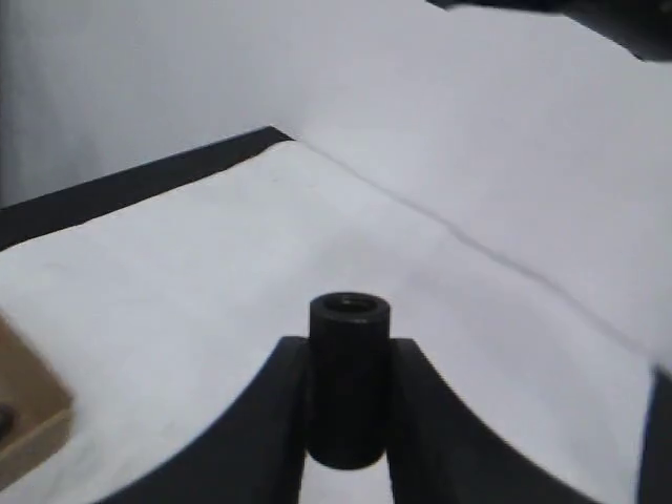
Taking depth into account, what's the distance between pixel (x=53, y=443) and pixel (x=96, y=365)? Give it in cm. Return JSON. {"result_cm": 7.2}
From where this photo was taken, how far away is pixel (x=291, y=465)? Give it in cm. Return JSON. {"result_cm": 9.0}
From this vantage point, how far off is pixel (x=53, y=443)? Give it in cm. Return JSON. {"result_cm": 37.0}
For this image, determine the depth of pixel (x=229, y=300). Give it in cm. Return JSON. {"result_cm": 53.1}
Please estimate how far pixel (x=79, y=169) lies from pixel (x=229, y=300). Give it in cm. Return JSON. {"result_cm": 87.3}
